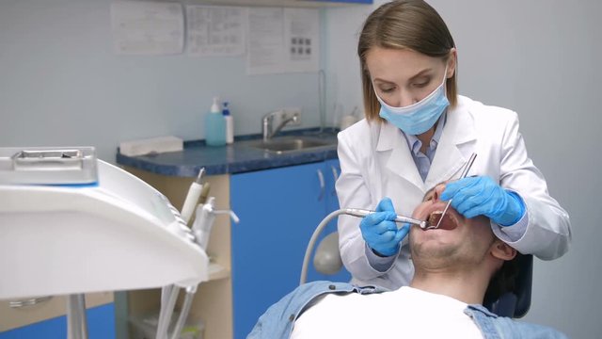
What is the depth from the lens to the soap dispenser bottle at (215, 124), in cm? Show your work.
Edge pixels: (215, 97), (215, 146)
Physical size parallel to the image plane: about 22.2 cm
Size in the image = 146 - 97 = 49 px
Focal length: about 630 px
Depth = focal length * physical size / size in the image = 630 * 22.2 / 49 = 285.4 cm
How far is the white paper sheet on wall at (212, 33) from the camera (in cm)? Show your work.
Edge pixels: (186, 30), (245, 30)
Physical size parallel to the image plane: about 27.1 cm
Size in the image = 245 - 186 = 59 px
Depth = focal length * physical size / size in the image = 630 * 27.1 / 59 = 289.4 cm
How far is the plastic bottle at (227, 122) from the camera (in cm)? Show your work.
Edge pixels: (226, 101), (231, 143)
Physical size parallel to the image plane: about 19.4 cm
Size in the image = sqrt((231 - 226)^2 + (143 - 101)^2) = 42 px
Depth = focal length * physical size / size in the image = 630 * 19.4 / 42 = 291.0 cm
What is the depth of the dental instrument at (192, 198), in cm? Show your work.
Edge pixels: (204, 167), (184, 221)
Physical size parallel to the image plane: about 8.3 cm
Size in the image = sqrt((204 - 184)^2 + (221 - 167)^2) = 58 px
Depth = focal length * physical size / size in the image = 630 * 8.3 / 58 = 90.2 cm
